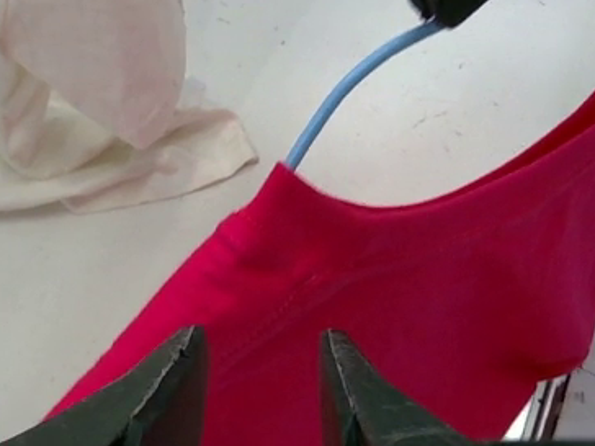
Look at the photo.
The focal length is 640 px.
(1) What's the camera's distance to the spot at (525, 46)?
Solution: 0.649 m
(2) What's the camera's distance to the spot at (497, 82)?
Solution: 0.625 m
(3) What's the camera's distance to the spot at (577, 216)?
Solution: 0.276 m
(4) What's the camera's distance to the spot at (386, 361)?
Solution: 0.260 m
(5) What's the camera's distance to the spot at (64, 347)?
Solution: 0.483 m
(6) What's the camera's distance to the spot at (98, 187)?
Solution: 0.536 m
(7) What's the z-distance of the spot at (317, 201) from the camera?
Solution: 0.178 m
